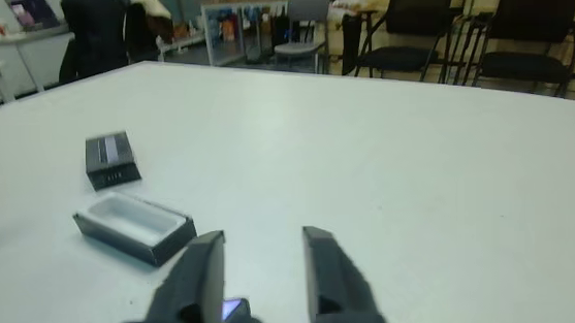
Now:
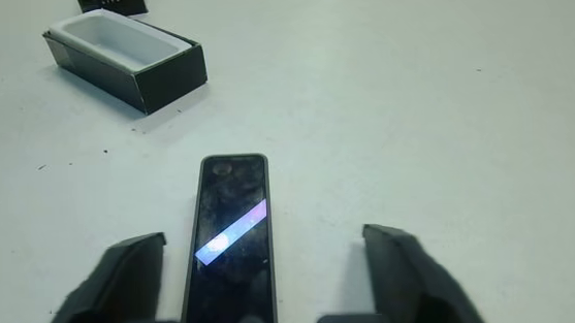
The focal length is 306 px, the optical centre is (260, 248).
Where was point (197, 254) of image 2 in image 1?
out of view
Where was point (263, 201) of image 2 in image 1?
out of view
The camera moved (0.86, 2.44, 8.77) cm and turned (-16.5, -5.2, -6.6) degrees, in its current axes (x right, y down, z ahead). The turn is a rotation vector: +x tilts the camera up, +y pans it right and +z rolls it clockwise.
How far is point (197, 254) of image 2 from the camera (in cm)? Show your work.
In image 1: out of view, so can't triangulate
Estimated depth ≈ 11.8 cm
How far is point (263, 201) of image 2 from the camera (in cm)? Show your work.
In image 1: out of view, so can't triangulate
Estimated depth ≈ 13.0 cm
